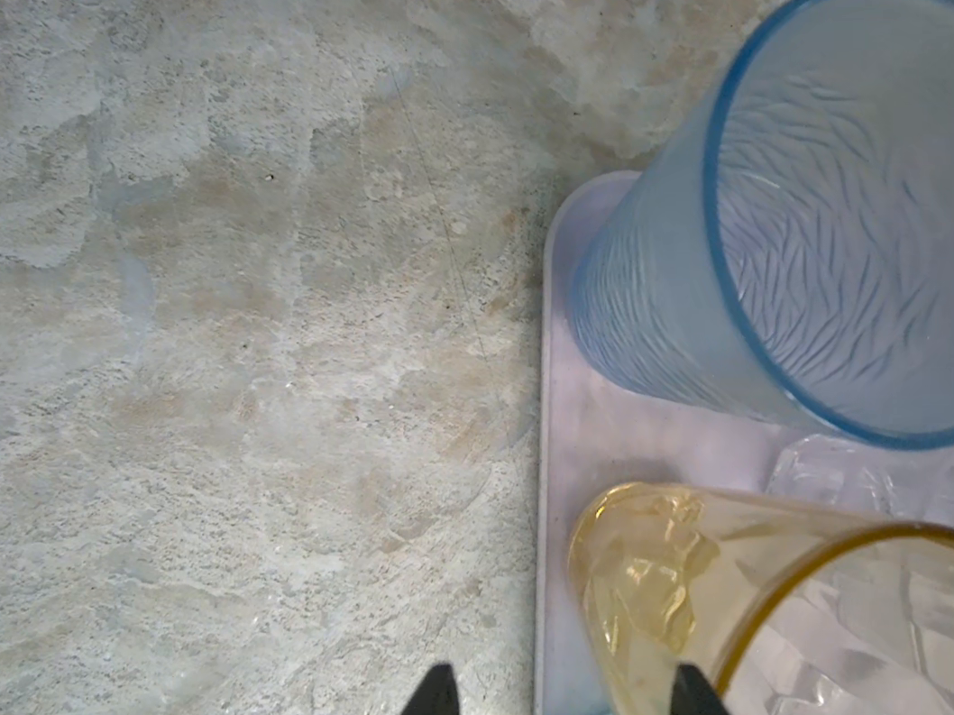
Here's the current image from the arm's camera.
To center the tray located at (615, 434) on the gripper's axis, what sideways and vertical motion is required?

23 mm to the right; 50 mm down

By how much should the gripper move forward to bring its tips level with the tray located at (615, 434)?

140 mm

